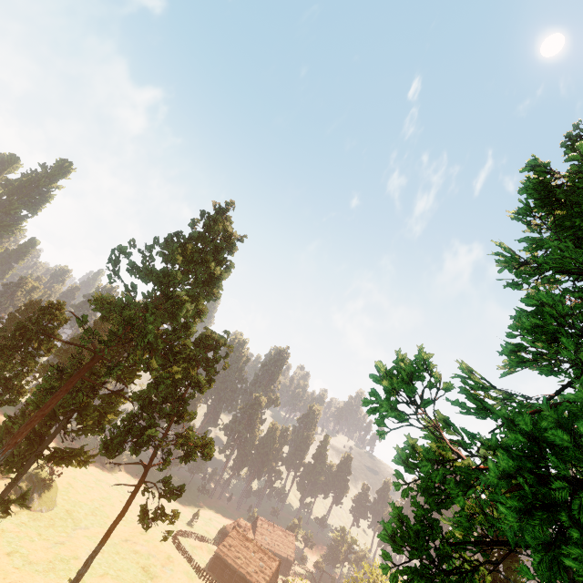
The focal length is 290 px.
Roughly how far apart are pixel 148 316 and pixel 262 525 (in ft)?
269

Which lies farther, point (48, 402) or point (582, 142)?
point (48, 402)

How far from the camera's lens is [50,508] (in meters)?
47.8

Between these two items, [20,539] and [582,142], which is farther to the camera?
[20,539]

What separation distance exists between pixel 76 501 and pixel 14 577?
26.8 meters

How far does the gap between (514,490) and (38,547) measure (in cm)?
6015

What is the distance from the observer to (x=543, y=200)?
5922 millimetres

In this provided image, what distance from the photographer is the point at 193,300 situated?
32.8 meters

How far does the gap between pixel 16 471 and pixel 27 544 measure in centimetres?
1487

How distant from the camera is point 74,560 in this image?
39.4m

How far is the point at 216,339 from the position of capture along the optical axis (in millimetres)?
35531

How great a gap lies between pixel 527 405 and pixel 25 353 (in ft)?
158

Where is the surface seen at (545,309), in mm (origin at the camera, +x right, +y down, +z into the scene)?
(3471, 243, 3988)

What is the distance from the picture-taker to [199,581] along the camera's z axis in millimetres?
49438

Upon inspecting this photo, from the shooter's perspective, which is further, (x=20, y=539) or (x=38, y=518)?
(x=38, y=518)

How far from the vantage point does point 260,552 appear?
6231 cm

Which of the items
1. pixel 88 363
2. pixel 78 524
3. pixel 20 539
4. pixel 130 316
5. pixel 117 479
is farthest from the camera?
pixel 117 479

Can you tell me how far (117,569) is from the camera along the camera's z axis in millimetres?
42719

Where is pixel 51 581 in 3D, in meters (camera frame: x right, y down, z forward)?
(-27.84, 33.65, 33.81)

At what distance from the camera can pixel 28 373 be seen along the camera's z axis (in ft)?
119

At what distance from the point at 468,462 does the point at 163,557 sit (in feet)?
222

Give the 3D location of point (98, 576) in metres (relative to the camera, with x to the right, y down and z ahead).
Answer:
(-25.92, 38.30, 39.22)

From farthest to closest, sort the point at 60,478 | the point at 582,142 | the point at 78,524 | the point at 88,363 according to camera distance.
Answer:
the point at 60,478
the point at 78,524
the point at 88,363
the point at 582,142
